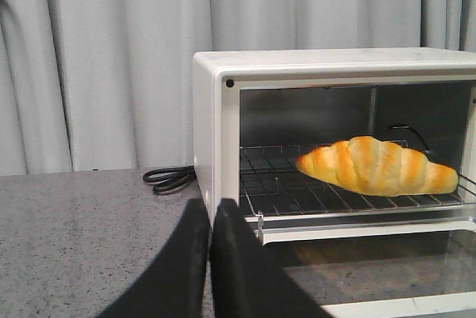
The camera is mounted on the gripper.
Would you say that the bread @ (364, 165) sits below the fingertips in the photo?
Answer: No.
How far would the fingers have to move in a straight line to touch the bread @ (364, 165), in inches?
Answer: Estimated at 12.6 in.
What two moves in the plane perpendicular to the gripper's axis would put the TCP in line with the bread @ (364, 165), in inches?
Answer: The gripper should go 6.0 in to the right and 4.6 in down.
